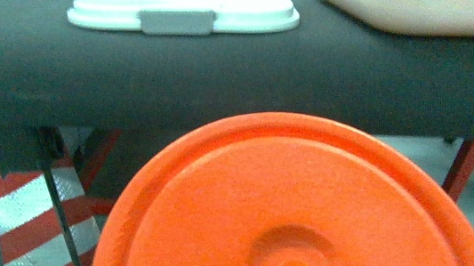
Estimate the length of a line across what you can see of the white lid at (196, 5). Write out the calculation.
Physical size ≈ 19.1 cm
Edge pixels: (74, 5), (293, 5)
Size in the image = 293 − 74 = 219 px
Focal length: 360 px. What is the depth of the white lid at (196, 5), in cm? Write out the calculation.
Distance from the camera = focal length × physical size / size in the image = 360 × 19.1 / 219 = 31.4 cm
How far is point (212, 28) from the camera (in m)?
0.28
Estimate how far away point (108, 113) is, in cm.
29.5
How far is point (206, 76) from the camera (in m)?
0.28
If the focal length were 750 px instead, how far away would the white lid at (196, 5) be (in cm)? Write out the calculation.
Distance from the camera = focal length × physical size / size in the image = 750 × 19.1 / 219 = 65.4 cm
